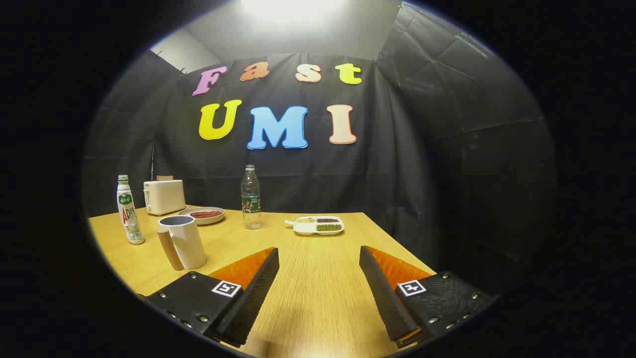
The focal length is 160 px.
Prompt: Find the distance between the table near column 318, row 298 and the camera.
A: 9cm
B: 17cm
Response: B: 17cm

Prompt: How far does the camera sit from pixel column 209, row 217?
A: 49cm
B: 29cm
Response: A: 49cm

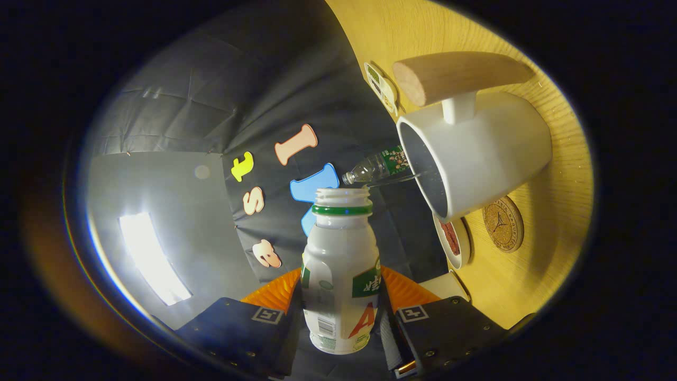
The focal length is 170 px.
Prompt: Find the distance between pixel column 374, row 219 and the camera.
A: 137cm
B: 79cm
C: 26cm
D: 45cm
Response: B: 79cm

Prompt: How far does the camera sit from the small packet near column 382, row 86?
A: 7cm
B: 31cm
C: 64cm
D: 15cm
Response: B: 31cm

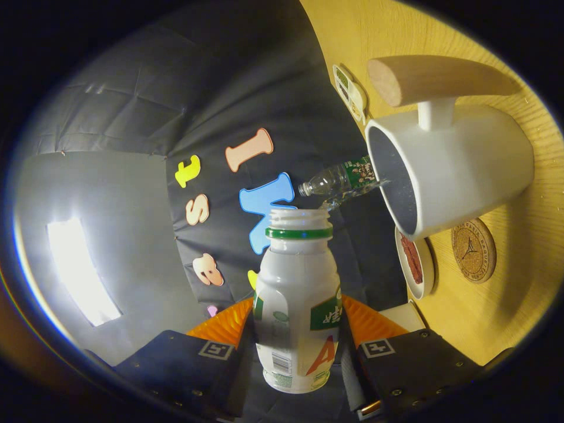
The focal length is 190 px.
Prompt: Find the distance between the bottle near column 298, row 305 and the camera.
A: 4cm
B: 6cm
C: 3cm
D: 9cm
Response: D: 9cm

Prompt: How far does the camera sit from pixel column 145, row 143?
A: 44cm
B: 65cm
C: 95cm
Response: C: 95cm

